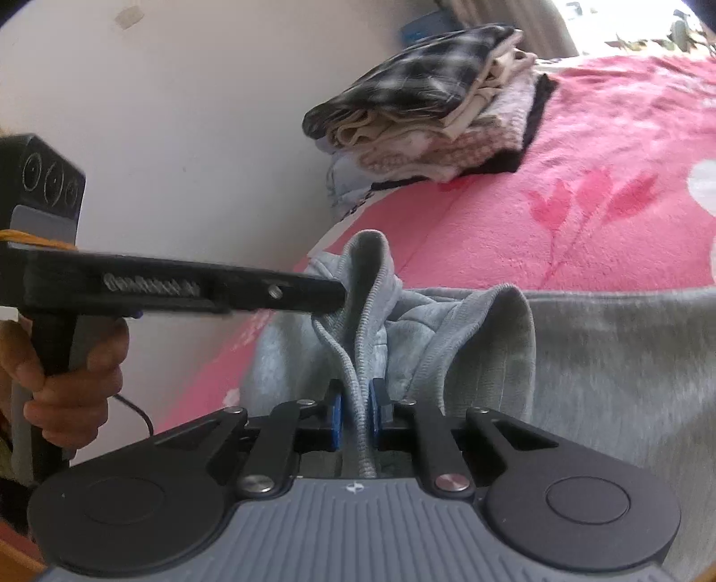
Operator: Along the viewing direction, how far away is the spot at pixel (x=313, y=440) (cm)?
Robot: 8.8 cm.
Operator: Find out if the spot at pixel (x=609, y=272) is farther than 8 cm from the camera
(Y/N)
Robot: Y.
Operator: Estimate the camera's range to the spot at pixel (x=259, y=478). Answer in cm.
Robot: 5.8 cm.
Operator: In this image, is the spot at pixel (x=168, y=450) over 9 cm away from the camera? (Y/N)
Robot: N.
Operator: Find the real distance, not the image one, between the spot at pixel (x=168, y=450) and the spot at pixel (x=609, y=272). Answer in cm.
Robot: 23.4 cm.
Operator: Figure out whether the spot at pixel (x=575, y=119) or the spot at pixel (x=533, y=292) is nearer the camera.
Robot: The spot at pixel (x=533, y=292).
Operator: I want to know how far the spot at pixel (x=327, y=85) is from the camera. Answer in cm.
Robot: 106.6 cm.
